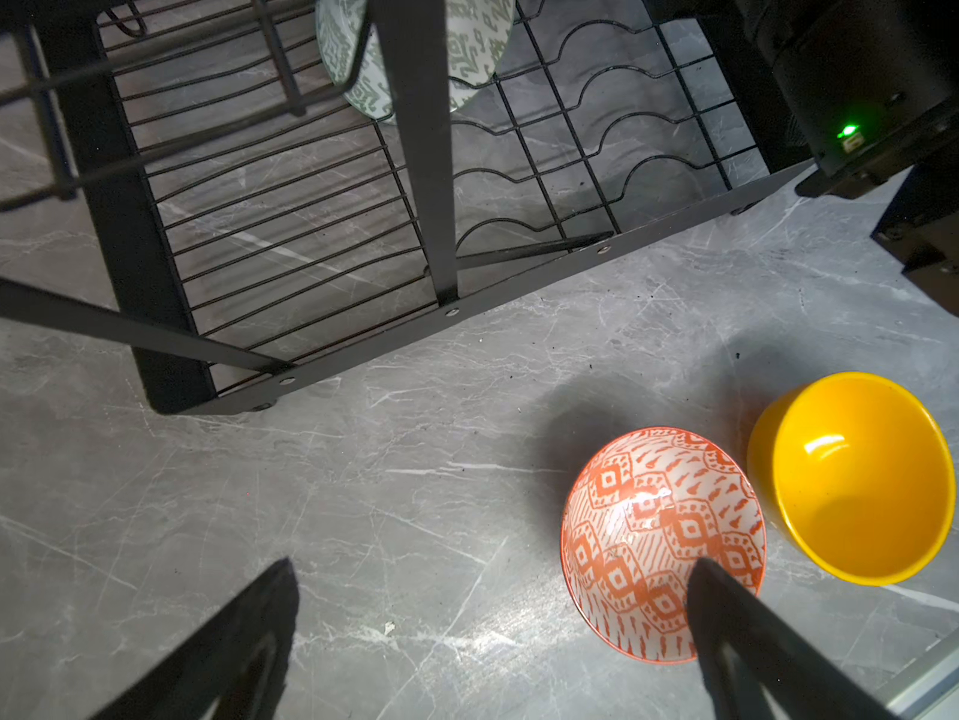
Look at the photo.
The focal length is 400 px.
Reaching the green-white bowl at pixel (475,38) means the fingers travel 0.9 cm to the left, 14.2 cm up and 26.5 cm forward.
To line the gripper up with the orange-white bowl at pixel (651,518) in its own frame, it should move 10.5 cm to the right and 12.4 cm down.
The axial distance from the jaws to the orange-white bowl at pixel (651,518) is 13.0 cm.
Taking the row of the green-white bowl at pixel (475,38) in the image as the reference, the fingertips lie below it.
